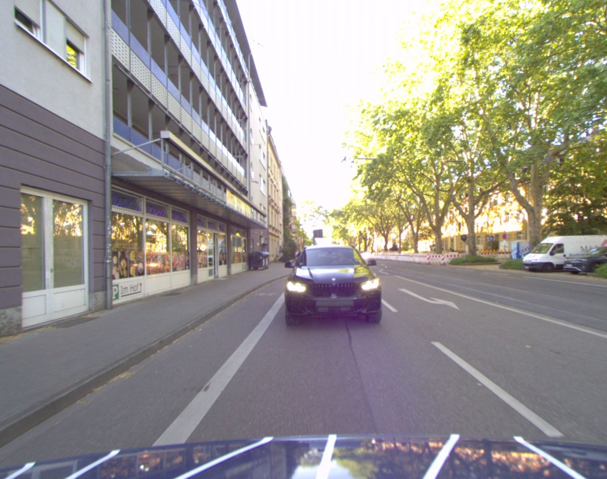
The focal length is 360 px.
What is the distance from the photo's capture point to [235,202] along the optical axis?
673 inches

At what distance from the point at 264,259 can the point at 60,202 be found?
67.3 feet

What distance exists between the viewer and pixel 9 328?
20.0 ft

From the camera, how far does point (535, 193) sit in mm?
25736

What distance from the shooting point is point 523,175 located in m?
39.6

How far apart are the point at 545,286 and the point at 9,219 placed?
16580 mm

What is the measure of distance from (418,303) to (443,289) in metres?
4.22

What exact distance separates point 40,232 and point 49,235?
0.24 metres

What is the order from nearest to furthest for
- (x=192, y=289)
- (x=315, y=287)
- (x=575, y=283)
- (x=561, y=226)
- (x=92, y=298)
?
(x=315, y=287) < (x=92, y=298) < (x=192, y=289) < (x=575, y=283) < (x=561, y=226)

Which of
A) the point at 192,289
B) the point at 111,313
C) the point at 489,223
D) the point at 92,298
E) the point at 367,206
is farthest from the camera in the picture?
the point at 367,206

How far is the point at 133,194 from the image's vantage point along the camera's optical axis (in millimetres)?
10227

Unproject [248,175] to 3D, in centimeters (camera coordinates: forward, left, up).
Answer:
(2793, 395, 477)

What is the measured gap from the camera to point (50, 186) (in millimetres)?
7136

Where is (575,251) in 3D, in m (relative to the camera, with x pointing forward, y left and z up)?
(21.48, -17.35, -0.73)

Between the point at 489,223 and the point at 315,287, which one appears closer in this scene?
the point at 315,287

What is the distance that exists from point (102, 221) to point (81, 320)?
2.25 m

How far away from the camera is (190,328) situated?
7.61m

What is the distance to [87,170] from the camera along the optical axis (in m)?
8.30

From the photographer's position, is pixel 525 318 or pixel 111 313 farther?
pixel 111 313

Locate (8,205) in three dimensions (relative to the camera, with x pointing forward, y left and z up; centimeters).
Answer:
(617, 460, 52)

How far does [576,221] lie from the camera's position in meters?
31.5

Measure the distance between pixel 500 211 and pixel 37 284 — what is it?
56596mm

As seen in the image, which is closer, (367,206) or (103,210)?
(103,210)
